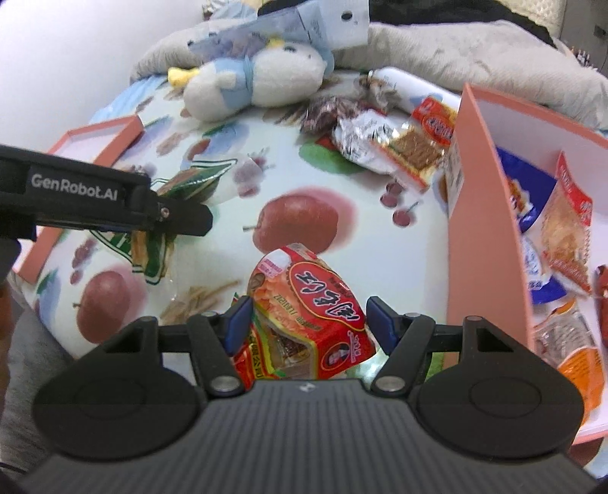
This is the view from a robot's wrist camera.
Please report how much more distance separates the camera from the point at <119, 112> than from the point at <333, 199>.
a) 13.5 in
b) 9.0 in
b
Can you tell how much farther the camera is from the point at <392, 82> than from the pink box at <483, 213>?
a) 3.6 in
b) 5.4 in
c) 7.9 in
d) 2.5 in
c
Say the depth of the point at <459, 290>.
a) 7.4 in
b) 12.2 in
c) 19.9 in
a
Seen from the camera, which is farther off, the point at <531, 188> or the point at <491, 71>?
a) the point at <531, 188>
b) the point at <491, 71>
b
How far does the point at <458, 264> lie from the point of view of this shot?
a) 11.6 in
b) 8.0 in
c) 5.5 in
b
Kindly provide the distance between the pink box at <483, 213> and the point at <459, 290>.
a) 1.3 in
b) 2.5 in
b
